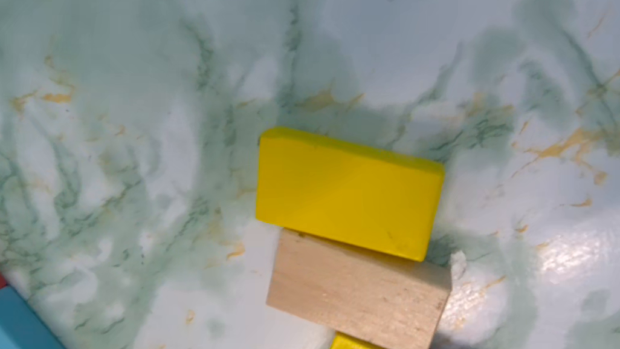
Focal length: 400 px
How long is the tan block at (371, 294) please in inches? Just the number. 2
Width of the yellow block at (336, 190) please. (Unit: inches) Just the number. 1
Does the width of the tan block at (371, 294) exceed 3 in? No.
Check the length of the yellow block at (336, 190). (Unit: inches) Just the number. 2
